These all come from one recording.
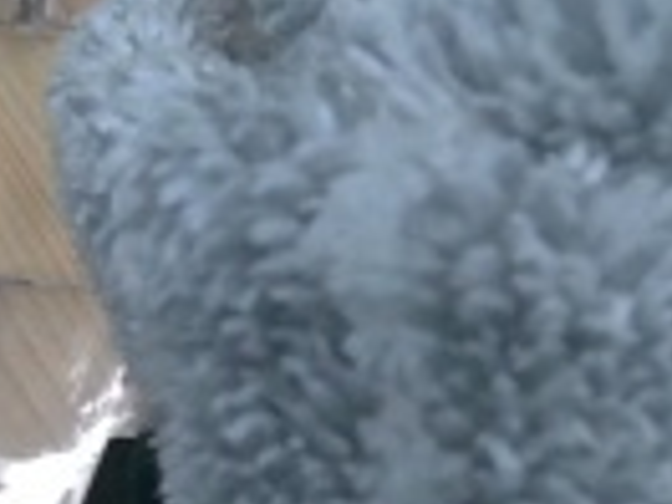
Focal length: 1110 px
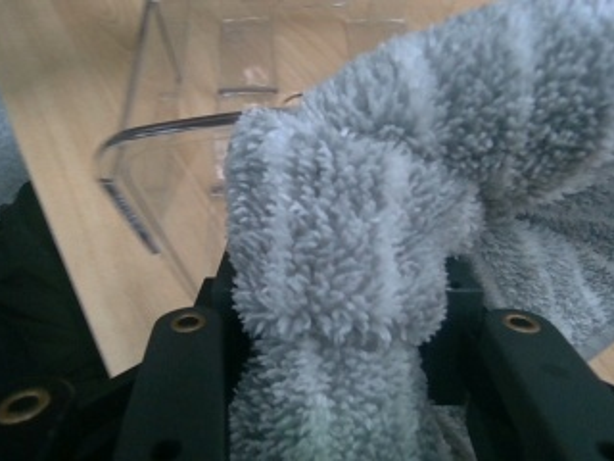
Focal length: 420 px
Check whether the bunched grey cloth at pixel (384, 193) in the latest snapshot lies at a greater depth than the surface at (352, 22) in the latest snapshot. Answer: no
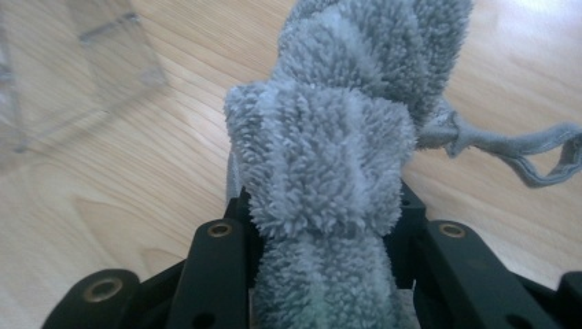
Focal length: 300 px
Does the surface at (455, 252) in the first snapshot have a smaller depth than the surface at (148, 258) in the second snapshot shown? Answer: yes
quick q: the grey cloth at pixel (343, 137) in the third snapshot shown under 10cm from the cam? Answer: yes
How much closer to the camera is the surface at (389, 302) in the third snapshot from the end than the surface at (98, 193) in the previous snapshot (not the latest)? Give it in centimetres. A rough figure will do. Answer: 18
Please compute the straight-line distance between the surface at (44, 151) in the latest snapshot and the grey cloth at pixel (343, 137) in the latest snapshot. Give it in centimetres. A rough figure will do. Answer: 21
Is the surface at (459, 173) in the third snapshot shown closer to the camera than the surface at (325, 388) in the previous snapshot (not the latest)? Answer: no
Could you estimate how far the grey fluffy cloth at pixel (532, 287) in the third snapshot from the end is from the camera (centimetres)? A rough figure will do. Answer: 6
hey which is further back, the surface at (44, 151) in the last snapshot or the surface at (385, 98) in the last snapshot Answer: surface at (44, 151) in the last snapshot
